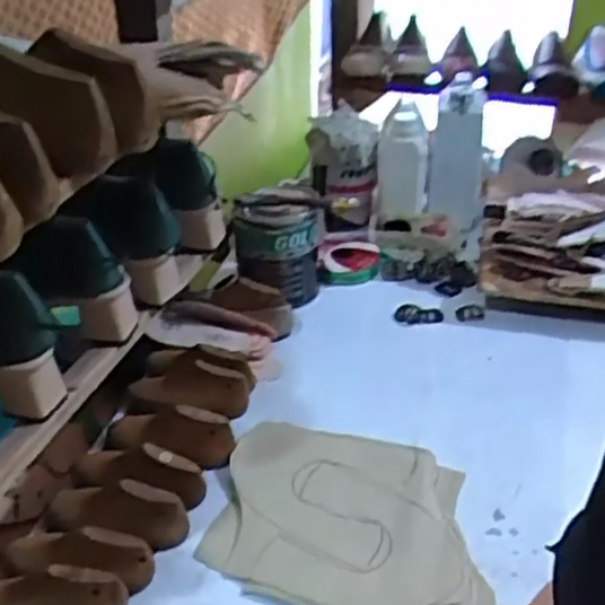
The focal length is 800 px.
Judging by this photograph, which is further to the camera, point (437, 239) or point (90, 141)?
point (437, 239)

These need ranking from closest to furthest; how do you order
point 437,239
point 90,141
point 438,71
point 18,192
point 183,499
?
point 18,192
point 90,141
point 183,499
point 437,239
point 438,71

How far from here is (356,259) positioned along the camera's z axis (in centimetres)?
112.9

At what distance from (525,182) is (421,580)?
0.756 metres

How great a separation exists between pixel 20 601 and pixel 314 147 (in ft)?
2.473

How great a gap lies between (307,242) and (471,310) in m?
0.225

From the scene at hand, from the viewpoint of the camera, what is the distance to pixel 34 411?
0.708m

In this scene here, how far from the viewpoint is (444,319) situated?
3.338 ft

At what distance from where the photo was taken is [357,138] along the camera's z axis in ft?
3.880

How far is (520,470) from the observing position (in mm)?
787

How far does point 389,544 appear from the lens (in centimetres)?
71.1

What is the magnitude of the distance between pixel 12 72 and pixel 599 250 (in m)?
0.720

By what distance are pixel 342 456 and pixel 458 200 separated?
1.700ft

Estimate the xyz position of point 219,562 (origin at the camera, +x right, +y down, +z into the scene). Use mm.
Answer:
(-74, 232, 698)

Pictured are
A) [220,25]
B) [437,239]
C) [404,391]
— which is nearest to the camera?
[404,391]

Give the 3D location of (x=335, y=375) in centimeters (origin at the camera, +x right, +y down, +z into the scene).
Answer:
(3.9, 8.5, 93.3)

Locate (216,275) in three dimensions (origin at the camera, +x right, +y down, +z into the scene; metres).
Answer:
(-0.120, -0.036, 1.104)

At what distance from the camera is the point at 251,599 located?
2.195 ft

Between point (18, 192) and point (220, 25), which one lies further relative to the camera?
point (220, 25)

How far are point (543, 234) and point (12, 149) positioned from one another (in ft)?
2.306

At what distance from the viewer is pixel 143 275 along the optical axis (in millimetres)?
852

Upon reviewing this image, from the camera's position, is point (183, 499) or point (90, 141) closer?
point (90, 141)

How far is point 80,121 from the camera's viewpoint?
2.142 ft
